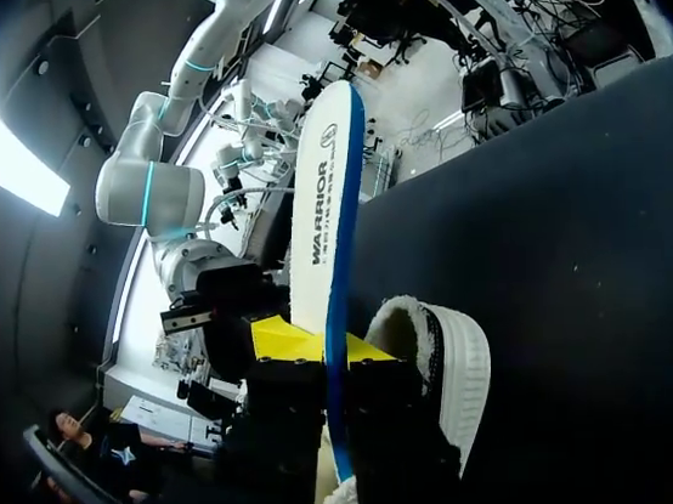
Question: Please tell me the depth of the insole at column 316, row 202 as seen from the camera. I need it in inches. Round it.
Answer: Approximately 5 inches.

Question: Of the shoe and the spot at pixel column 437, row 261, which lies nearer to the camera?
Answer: The shoe.

